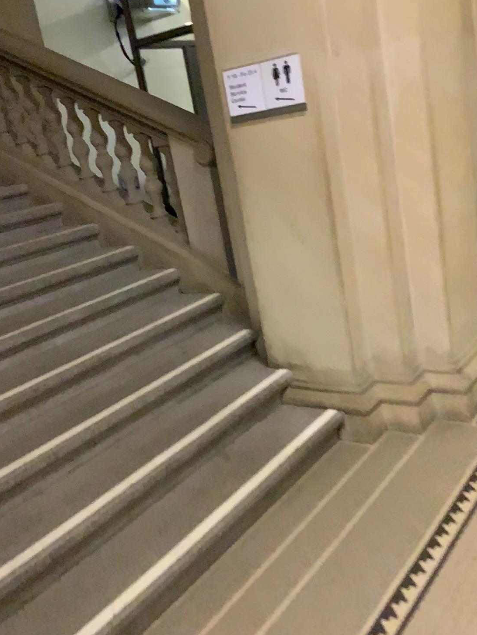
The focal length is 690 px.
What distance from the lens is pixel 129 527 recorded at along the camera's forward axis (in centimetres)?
266

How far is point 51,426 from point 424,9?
2504mm

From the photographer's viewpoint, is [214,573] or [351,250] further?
[351,250]

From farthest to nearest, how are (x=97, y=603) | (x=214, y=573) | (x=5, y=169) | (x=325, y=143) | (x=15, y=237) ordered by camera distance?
(x=5, y=169) > (x=15, y=237) > (x=325, y=143) > (x=214, y=573) > (x=97, y=603)

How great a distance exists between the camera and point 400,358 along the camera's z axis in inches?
136

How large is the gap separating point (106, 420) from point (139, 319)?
0.82 metres

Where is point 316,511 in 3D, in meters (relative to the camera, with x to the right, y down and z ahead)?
(0.32, 0.79, 2.82)

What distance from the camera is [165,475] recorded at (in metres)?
2.99

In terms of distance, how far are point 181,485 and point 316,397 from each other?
0.95m

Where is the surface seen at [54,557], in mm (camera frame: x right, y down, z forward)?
(-639, 836, 2459)

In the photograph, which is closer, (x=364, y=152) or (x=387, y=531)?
(x=387, y=531)

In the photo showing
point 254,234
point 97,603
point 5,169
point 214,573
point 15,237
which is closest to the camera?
point 97,603

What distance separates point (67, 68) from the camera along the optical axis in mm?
4564

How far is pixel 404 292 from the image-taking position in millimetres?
3361

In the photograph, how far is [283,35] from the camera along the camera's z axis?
3014 mm

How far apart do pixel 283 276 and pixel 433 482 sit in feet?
3.97

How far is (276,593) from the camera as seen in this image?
2392 millimetres

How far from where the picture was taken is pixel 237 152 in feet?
11.1

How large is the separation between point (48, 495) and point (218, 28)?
2176 mm

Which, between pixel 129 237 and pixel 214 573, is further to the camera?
pixel 129 237

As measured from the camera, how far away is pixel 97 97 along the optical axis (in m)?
4.45

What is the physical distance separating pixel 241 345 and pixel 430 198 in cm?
130

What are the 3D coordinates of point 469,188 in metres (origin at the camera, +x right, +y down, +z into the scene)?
(1.27, -0.71, 3.74)
